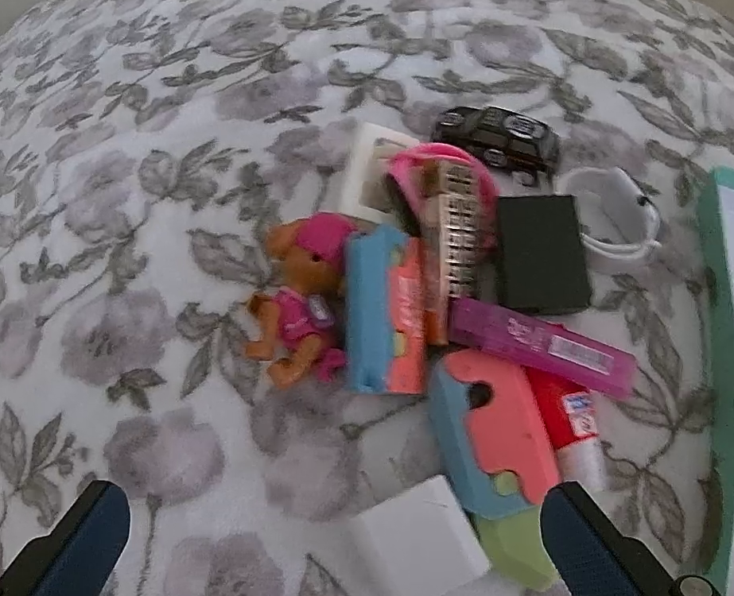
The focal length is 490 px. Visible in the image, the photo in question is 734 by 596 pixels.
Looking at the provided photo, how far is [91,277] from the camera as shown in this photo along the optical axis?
26.2 cm

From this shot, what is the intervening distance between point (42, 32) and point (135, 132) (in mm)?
390

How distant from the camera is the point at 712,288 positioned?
0.683ft

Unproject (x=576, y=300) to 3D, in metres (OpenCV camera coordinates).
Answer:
(0.088, 0.000, 0.192)

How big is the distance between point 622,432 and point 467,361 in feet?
0.267

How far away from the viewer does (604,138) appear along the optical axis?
268 mm

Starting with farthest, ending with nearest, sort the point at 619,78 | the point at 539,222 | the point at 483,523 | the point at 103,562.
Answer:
the point at 619,78
the point at 539,222
the point at 483,523
the point at 103,562

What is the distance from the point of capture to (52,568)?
63 millimetres

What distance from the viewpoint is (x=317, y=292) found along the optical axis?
0.212 metres

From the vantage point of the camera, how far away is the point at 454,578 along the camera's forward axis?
0.152m

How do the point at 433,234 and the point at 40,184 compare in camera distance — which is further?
the point at 40,184

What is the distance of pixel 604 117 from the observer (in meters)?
0.276

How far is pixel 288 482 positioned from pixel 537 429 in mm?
107

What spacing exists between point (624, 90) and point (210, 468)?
34.9 centimetres

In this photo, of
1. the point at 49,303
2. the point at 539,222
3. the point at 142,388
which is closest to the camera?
the point at 539,222

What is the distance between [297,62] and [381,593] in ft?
1.113

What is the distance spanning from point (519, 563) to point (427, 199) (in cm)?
15.6

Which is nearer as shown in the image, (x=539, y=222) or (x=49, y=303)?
(x=539, y=222)

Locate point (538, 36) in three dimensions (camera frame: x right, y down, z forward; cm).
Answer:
(12.5, -19.1, 30.2)

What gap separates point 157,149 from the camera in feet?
0.991

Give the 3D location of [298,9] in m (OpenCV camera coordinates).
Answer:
(-0.055, -0.255, 0.373)

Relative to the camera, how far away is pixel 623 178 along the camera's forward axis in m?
0.217

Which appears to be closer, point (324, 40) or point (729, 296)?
point (729, 296)
